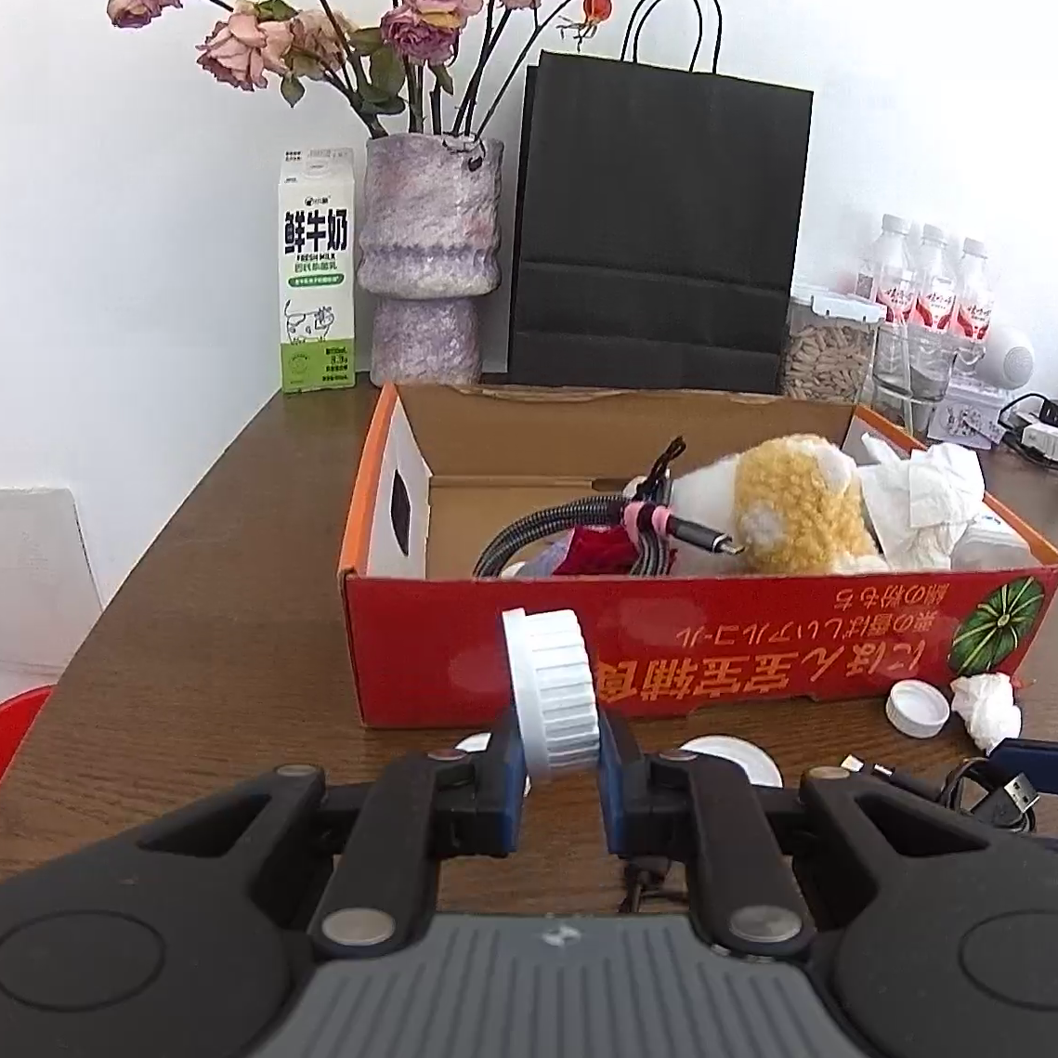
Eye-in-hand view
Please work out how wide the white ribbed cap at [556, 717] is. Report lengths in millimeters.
16
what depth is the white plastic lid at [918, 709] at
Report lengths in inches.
10.9
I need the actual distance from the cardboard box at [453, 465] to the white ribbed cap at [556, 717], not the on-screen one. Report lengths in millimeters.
332
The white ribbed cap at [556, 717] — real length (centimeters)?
3.3
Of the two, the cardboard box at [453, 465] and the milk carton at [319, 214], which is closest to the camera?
cardboard box
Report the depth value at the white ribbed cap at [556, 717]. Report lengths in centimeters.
13.7
